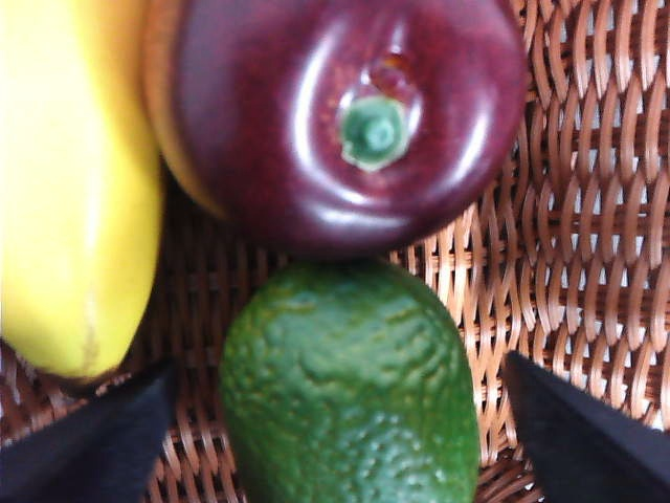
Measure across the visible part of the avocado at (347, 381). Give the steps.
Physical size: about 5.3 cm
Edge pixels: (220, 381), (471, 381)
Size in the image = 471 - 220 = 251 px
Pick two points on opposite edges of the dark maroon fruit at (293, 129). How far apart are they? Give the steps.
Physical size: about 6.5 cm
Edge pixels: (156, 129), (515, 129)
Size in the image = 515 - 156 = 359 px
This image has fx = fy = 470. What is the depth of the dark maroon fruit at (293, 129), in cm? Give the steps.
Depth = focal length * physical size / size in the image = 470 * 6.5 / 359 = 8.5 cm
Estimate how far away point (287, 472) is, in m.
0.091
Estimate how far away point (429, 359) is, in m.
0.093
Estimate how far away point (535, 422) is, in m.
0.103
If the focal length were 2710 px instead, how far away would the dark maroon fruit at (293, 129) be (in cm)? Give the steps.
Depth = focal length * physical size / size in the image = 2710 * 6.5 / 359 = 49.1 cm
